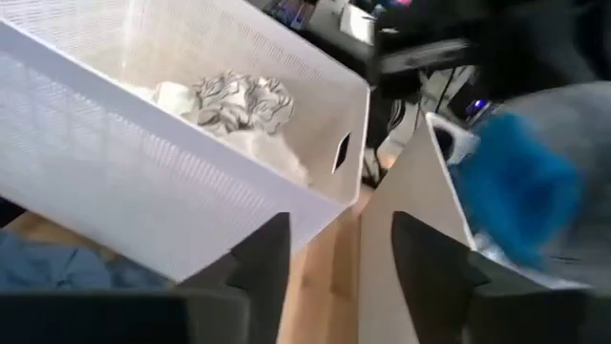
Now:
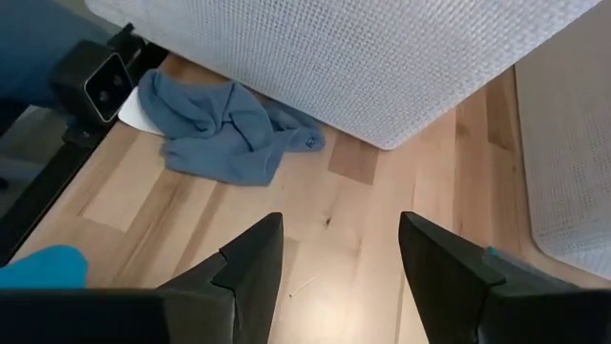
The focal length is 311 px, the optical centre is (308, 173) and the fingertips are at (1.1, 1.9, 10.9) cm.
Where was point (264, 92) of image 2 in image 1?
[118, 251]
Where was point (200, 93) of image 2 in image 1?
[42, 254]
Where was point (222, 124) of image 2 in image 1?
[59, 285]
